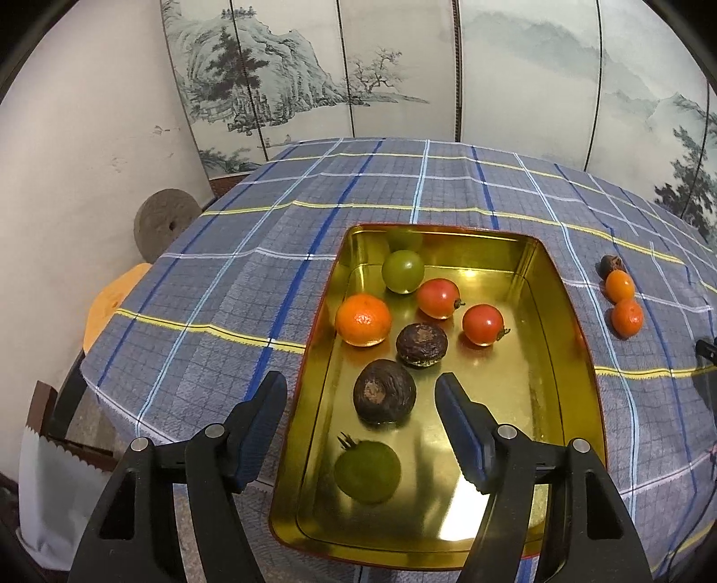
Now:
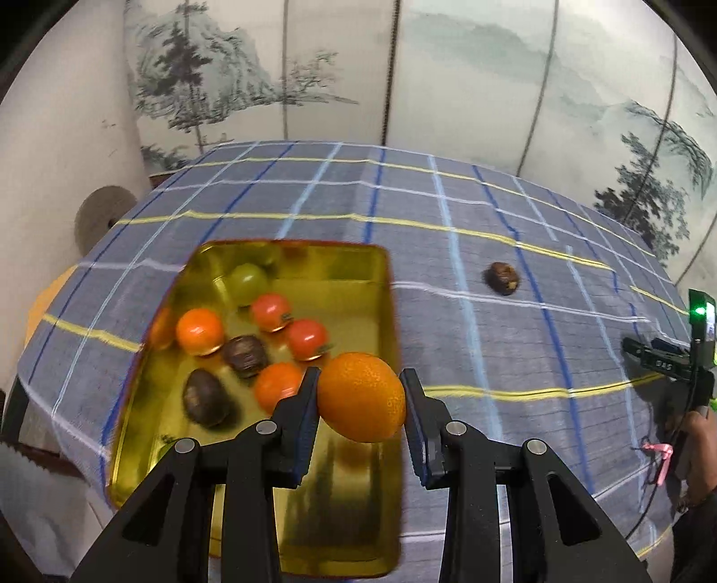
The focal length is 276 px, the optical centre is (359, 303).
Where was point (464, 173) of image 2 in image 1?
[550, 171]
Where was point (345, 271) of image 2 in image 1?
[495, 260]
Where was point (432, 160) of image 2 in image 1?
[518, 159]
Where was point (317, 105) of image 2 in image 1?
[385, 105]
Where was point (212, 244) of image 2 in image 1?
[362, 228]
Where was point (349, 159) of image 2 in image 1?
[445, 156]
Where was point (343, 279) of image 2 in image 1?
[491, 268]
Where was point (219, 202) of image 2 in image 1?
[328, 192]
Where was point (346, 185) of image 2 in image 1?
[455, 180]
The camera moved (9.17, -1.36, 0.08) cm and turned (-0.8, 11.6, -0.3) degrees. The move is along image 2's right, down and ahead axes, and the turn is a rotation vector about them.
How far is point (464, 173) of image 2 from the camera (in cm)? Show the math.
Match in image 1: (550, 171)
Lens distortion: too large to triangulate
Depth ~ 49.5 cm
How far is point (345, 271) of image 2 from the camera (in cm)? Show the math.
Match in image 1: (495, 260)
Lens distortion: too large to triangulate
Depth ~ 25.6 cm
